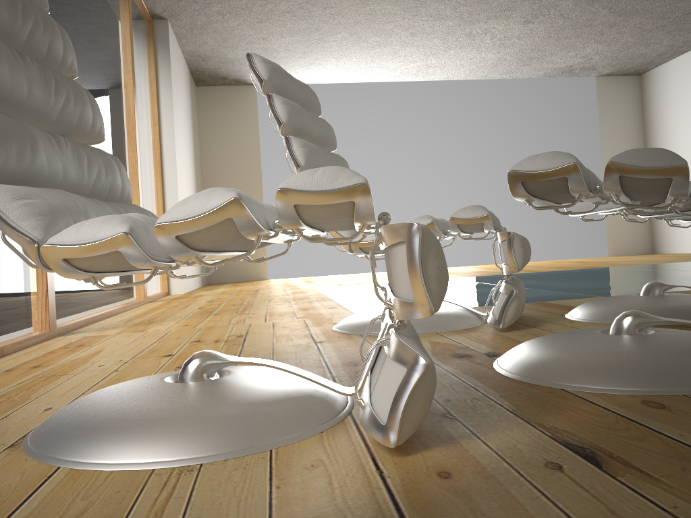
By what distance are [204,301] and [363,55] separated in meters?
3.77

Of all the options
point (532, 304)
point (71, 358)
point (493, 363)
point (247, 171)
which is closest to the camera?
point (493, 363)

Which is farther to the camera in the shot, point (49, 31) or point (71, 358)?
point (71, 358)

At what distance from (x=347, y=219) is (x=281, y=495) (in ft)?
1.22

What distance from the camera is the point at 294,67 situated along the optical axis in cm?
692

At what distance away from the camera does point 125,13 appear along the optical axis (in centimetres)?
426

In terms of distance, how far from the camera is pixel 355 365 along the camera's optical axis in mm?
1408

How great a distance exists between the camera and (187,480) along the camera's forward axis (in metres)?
0.73

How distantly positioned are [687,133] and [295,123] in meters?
6.94

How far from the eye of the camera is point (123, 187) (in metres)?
1.27

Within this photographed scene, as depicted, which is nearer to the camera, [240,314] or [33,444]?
[33,444]

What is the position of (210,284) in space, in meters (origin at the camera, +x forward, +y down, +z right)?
(7.19, 0.52, -1.63)

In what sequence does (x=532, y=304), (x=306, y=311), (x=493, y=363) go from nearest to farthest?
1. (x=493, y=363)
2. (x=532, y=304)
3. (x=306, y=311)

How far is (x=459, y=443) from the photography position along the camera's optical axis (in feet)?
2.65

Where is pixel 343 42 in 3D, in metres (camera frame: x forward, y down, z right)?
(6.18, -2.06, -0.02)

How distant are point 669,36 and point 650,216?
561 centimetres

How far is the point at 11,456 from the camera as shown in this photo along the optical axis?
0.88 metres

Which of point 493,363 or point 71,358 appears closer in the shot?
point 493,363

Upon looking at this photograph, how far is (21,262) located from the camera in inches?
87.2

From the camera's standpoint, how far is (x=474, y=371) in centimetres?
126

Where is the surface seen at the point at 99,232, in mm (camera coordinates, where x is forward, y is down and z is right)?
(793, -12, -326)

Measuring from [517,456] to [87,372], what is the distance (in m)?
1.20

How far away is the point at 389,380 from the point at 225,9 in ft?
16.5
